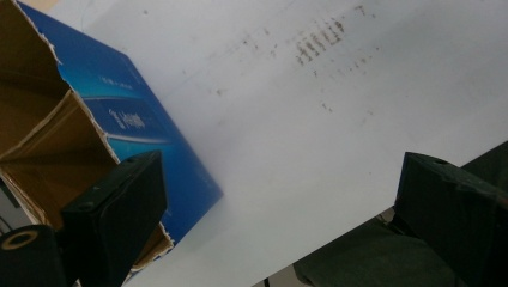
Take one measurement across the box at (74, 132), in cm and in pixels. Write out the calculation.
Actual size ≈ 18.6 cm
Edges: (6, 182), (144, 82)
Size in the image = √((144 - 6)² + (182 - 82)²) = 170 px
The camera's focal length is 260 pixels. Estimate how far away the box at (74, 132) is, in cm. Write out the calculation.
Distance from the camera = focal length × actual size / size in the image = 260 × 18.6 / 170 = 28.4 cm
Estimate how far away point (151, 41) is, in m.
0.368
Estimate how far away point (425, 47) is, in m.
0.328
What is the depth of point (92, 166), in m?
0.317
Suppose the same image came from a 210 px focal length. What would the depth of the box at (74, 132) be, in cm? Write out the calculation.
Distance from the camera = focal length × actual size / size in the image = 210 × 18.6 / 170 = 23.0 cm
